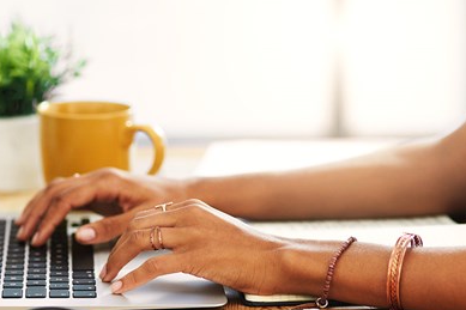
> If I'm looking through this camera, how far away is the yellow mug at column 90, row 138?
1.54 m
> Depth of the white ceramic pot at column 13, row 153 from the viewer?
1.61 m
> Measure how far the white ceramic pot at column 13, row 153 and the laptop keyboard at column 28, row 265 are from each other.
0.31 m
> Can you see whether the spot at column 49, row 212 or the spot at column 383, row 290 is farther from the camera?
The spot at column 49, row 212
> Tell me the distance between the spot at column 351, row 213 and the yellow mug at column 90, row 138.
0.26 m
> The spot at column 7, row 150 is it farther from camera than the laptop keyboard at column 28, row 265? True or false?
True
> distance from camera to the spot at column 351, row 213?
1.46 m
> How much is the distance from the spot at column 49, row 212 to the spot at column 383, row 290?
0.34 m
